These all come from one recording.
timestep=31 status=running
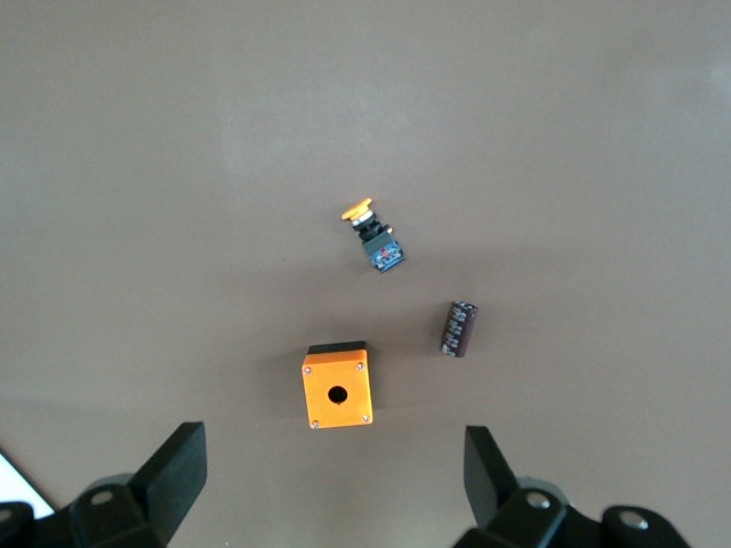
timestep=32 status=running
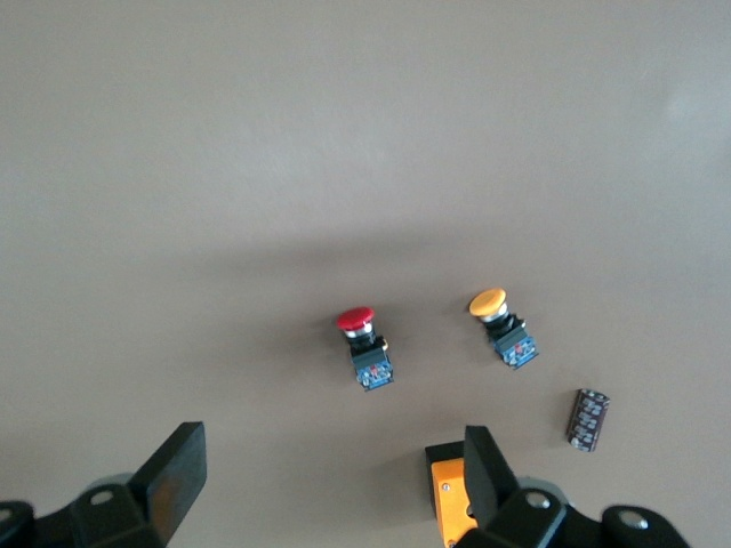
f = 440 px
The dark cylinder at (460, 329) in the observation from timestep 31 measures 1.3 in across.
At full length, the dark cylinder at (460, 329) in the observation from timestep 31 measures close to 2.6 in.
